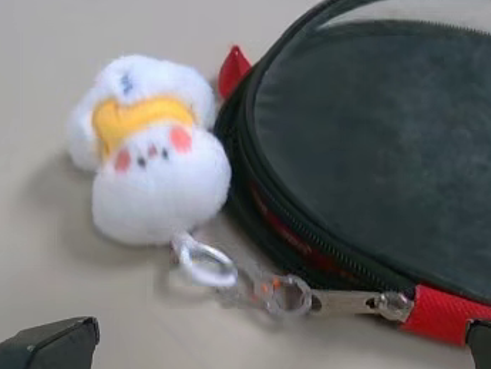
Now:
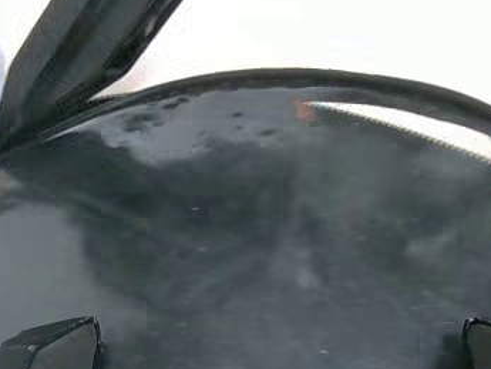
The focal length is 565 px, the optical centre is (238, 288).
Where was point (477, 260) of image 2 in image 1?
out of view
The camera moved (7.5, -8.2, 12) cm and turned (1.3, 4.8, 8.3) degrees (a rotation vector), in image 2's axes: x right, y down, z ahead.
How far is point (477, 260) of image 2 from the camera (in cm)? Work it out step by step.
In image 1: out of view, so can't triangulate
Depth ~ 11.4 cm
